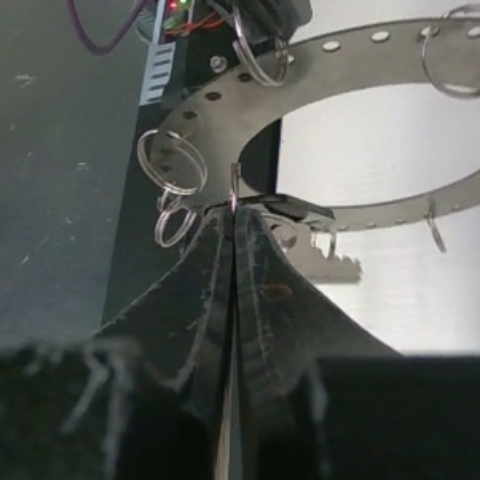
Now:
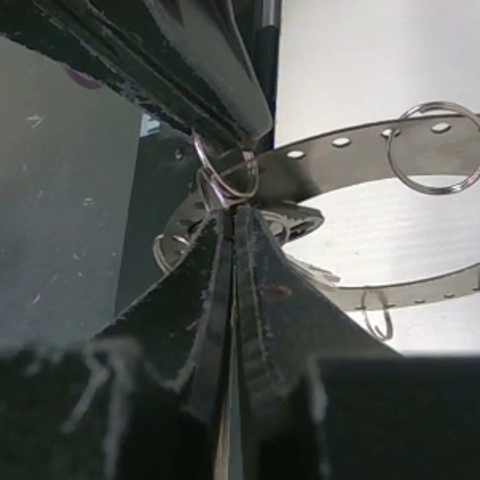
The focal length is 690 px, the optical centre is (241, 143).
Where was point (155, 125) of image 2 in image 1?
[157, 92]
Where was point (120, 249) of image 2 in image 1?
[116, 215]
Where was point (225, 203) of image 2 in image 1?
on the gripper
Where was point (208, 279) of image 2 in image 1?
on the gripper
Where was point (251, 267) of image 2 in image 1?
on the gripper
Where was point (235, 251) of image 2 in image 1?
on the gripper
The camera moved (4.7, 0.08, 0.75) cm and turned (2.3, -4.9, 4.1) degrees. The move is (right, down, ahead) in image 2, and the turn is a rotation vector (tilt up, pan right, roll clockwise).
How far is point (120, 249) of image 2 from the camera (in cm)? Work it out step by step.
In image 1: (116, 215)
Lens distortion: small
Without the rotation = (116, 215) rotated by (-2.3, 4.9, -4.1) degrees = (182, 249)
Shift in x = 182 - 120 = 62 px
Pixels from centre = 182 - 241 = -59 px
Depth = (focal length * move right - pixels from centre * move ahead) / shift = (690 * 4.7 - (-59) * 0.75) / 62 = (3243 - (-44.25)) / 62 = 3287.25 / 62 = 53.0 cm
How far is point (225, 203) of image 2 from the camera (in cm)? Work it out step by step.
In image 1: it moves with the camera, so can't triangulate
Depth by eye ~ 15.6 cm
